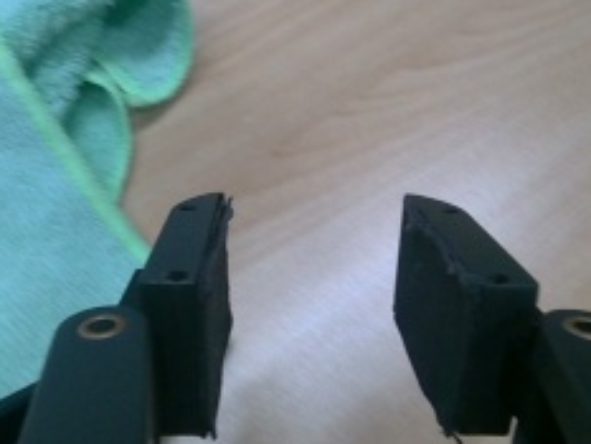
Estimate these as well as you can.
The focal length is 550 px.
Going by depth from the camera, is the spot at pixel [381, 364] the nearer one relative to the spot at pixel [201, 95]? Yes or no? Yes.
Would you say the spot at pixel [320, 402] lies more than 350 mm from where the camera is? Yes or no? No.
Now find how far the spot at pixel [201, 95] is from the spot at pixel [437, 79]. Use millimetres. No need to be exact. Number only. 86
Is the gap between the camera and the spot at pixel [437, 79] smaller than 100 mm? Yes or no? No.
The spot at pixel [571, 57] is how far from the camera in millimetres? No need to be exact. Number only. 213
